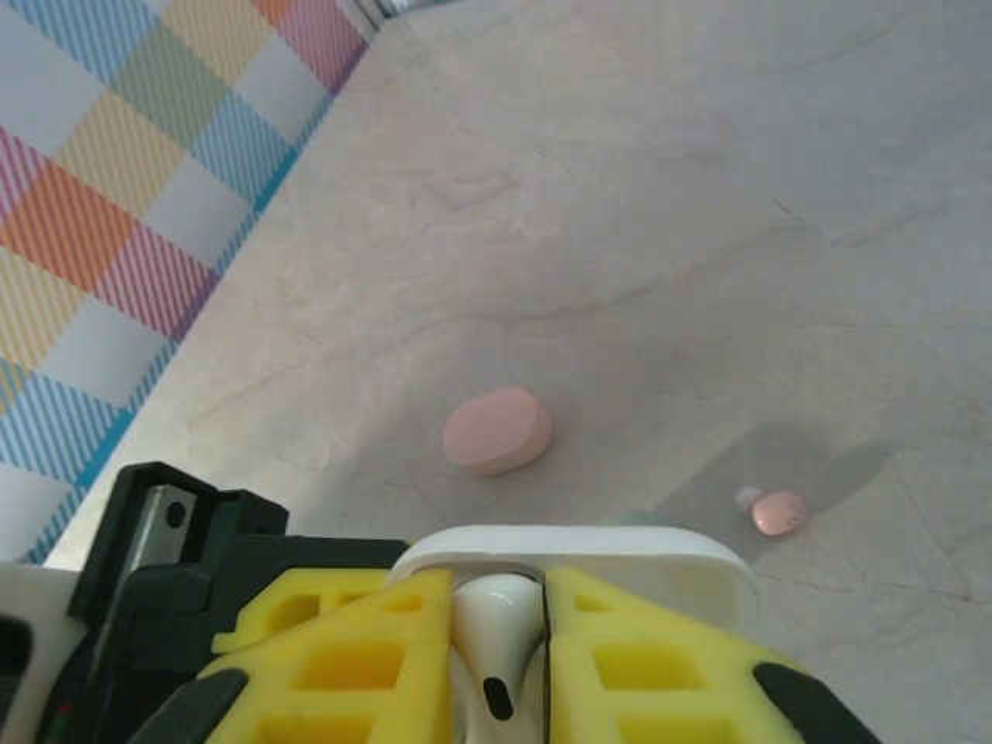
- Which side would I find the pink earbud near (775, 510) on relative to my fingers, left or right? Tell me briefly.
- For the pink earbud near (775, 510), it's right.
- find the forward offset of the pink earbud near (775, 510) from the fingertips along the gripper's pointing direction
Tell me briefly.
- 13.1 cm from the fingertips.
- Tell me the along-axis distance from the gripper's tips to the pink charging case near (496, 431). Tell me briefly.
- About 21.0 cm, forward only.
- what is distance of the white earbud near (496, 661) to the camera
Tell me briefly.
- 8.1 cm.
